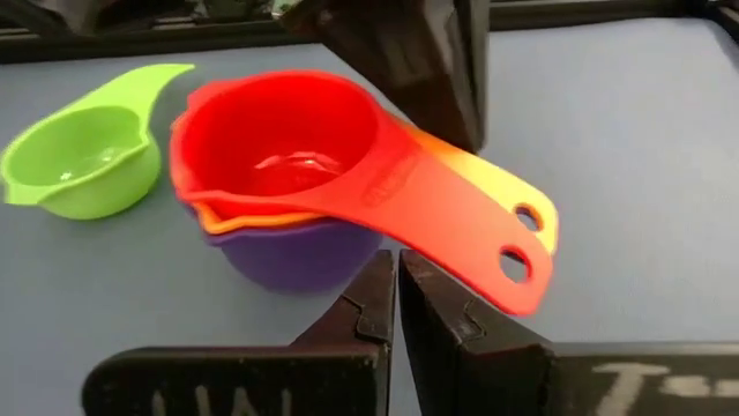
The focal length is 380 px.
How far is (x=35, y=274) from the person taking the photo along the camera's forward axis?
17.5cm

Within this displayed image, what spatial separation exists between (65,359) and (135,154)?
91mm

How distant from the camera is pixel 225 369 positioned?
0.035 m

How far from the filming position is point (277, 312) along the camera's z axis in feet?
0.514

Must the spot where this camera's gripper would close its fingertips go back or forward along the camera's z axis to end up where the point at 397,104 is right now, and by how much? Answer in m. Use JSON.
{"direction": "forward", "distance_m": 0.026}

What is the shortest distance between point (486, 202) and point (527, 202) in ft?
0.051

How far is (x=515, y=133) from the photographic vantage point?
22.1cm

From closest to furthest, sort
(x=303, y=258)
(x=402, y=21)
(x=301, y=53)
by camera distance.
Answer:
1. (x=402, y=21)
2. (x=303, y=258)
3. (x=301, y=53)

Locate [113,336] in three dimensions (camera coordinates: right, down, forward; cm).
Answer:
(-10.3, 5.3, 15.3)

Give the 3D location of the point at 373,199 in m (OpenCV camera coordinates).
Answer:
(0.002, -0.002, 0.114)

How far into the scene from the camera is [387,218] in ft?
0.362

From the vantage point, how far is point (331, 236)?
125mm

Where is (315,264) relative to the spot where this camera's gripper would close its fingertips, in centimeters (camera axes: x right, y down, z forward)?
(-2.9, 0.2, 2.9)

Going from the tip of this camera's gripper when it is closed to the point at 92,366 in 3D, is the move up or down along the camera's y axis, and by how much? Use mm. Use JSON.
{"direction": "down", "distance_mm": 44}

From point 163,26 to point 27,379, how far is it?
26.0cm

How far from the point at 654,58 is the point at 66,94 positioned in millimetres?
424

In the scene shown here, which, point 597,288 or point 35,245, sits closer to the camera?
point 597,288

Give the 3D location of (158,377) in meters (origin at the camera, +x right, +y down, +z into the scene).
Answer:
(-0.019, 0.016, 0.035)

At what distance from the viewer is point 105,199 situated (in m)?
0.180

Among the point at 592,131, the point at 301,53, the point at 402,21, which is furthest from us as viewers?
the point at 301,53

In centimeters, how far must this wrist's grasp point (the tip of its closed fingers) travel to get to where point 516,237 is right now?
3.8

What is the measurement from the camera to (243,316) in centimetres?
15.6

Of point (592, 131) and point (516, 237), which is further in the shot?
point (592, 131)

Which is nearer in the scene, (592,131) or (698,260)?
(698,260)

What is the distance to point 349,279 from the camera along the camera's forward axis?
163 millimetres

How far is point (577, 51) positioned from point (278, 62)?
0.222m

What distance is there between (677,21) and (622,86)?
0.105 metres
